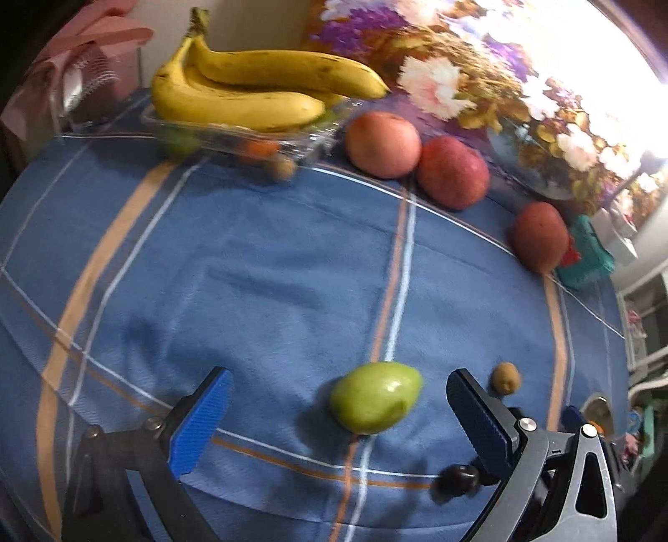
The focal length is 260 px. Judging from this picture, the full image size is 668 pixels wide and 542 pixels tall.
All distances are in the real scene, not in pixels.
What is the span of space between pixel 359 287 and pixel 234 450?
13.1 centimetres

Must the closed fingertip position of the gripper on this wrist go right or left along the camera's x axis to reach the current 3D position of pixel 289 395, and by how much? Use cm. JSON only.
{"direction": "left", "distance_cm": 2.7}

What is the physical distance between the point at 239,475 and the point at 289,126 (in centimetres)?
23.1

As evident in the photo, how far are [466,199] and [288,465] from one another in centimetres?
26.1

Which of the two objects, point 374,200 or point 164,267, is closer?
point 164,267

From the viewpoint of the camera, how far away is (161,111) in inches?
5.33

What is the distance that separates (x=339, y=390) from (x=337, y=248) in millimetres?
99

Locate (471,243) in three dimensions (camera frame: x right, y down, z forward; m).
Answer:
(0.131, -0.048, 0.223)

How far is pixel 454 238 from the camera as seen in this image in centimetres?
21.7

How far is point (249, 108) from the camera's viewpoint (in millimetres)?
144

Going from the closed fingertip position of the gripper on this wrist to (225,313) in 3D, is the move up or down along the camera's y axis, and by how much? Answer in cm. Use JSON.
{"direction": "up", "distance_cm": 2.2}

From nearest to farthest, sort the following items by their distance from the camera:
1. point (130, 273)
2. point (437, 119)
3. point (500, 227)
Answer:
point (130, 273)
point (437, 119)
point (500, 227)

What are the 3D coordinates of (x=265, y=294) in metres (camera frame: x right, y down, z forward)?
(-0.045, 0.001, 0.156)

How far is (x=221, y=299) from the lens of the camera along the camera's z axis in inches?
5.81

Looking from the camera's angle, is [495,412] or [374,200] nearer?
[495,412]

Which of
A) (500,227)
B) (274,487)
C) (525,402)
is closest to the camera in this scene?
(274,487)

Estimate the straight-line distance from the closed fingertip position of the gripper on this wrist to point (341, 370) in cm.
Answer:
2.2

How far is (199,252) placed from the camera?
0.514 ft

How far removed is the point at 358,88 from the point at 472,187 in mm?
136

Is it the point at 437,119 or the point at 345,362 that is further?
the point at 437,119

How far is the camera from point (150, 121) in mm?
140

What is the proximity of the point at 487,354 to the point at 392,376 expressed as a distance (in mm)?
105

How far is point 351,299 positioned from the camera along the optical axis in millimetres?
169

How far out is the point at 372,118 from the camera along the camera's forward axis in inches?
7.43

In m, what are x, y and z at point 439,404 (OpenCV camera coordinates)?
(0.069, 0.076, 0.154)

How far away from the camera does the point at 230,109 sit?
5.58 inches

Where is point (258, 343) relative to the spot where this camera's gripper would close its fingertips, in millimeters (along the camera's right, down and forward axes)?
(-46, -5, 12)
